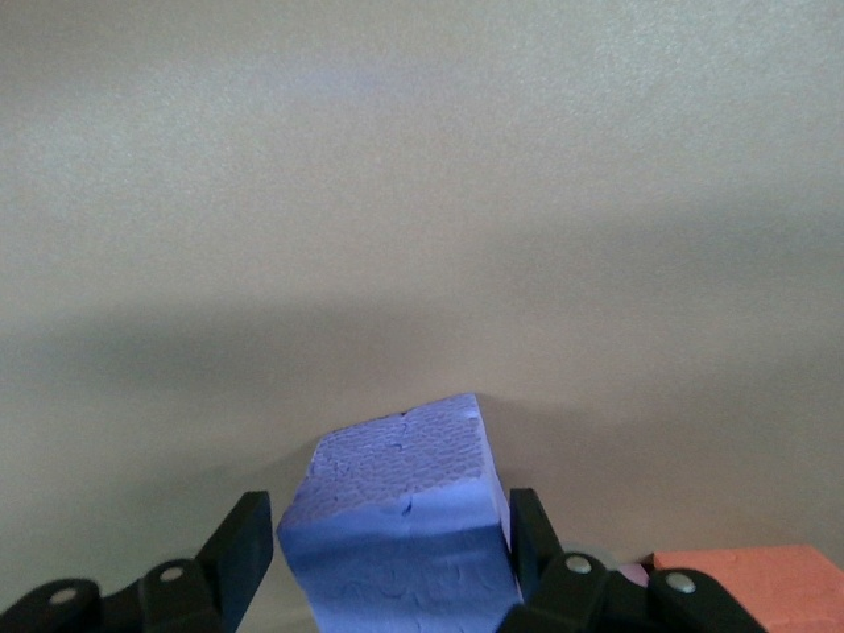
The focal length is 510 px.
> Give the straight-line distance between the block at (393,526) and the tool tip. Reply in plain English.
Measured at the fingertips, my distance to the block at (393,526) is 0.028 m.
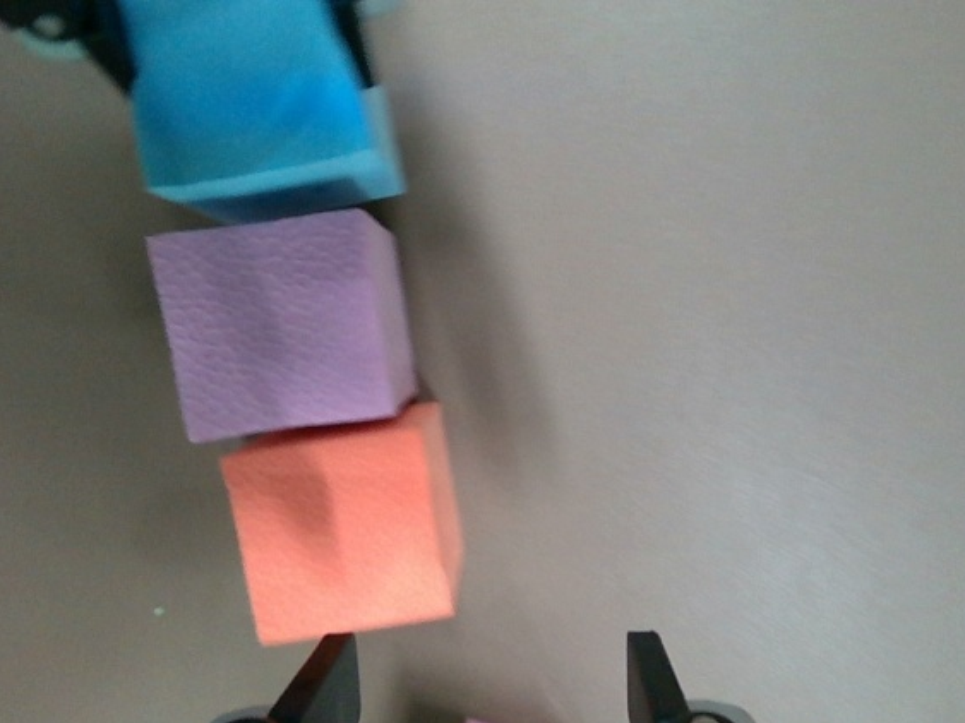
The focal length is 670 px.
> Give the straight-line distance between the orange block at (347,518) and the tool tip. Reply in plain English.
Measured at the fingertips, my distance to the orange block at (347,518) is 0.062 m.
